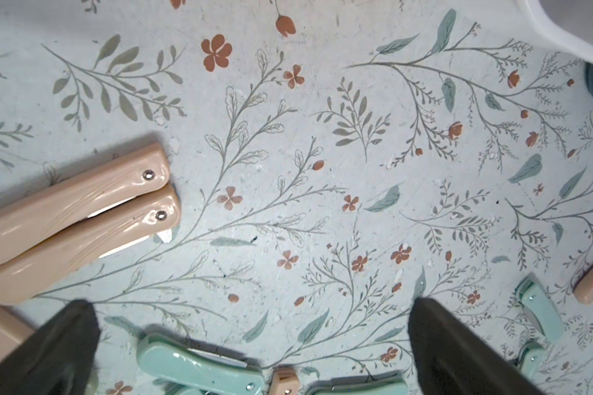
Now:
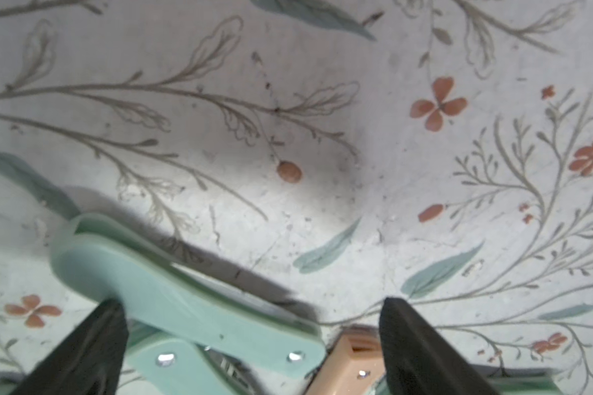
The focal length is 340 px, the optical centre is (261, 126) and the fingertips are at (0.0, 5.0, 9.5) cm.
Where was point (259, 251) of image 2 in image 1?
[225, 336]
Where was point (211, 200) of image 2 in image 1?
[202, 317]
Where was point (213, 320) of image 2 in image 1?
[208, 374]
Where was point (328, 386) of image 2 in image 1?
out of view
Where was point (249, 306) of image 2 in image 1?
[225, 363]
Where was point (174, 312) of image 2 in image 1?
[190, 373]
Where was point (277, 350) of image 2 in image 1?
[240, 384]
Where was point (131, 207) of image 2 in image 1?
[168, 327]
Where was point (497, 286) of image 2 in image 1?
[345, 328]
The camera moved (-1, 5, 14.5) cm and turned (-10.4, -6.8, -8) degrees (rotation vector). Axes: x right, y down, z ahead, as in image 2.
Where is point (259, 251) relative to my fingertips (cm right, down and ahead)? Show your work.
Same point in image 1: (225, 336)
Lens distortion: small, but non-square pixels can throw off triangulation
Estimated depth ~ 10.2 cm
Right of the camera ~ -0.1 cm
Down from the camera ~ 3.5 cm
From the fingertips = (right, down, depth) - fingertips = (-0.1, 3.5, 10.2) - (0.0, 5.0, 9.5) = (-0.1, -1.5, 0.7) cm
Would closing now pinch that exact spot? maybe
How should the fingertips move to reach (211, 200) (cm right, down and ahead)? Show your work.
Same point in image 1: (202, 317)
Lens distortion: small, but non-square pixels can throw off triangulation
Estimated depth ~ 9.2 cm
Right of the camera = (x - centre x) * depth / focal length = (211 - 261) * 9.2 / 340 = -1.4 cm
Down from the camera = (y - centre y) * depth / focal length = (200 - 126) * 9.2 / 340 = 2.0 cm
From the fingertips = (right, down, depth) - fingertips = (-1.4, 2.0, 9.2) - (0.0, 5.0, 9.5) = (-1.4, -3.0, -0.3) cm
Would closing now pinch that exact spot? no
